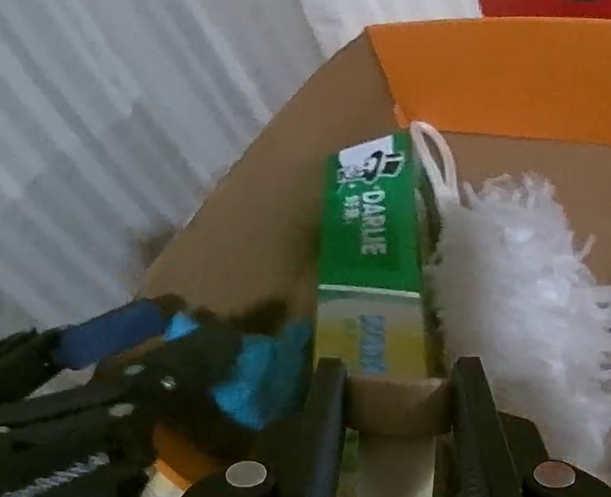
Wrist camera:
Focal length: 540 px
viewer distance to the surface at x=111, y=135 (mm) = 441
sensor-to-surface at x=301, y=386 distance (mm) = 270
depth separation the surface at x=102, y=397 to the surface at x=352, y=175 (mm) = 167
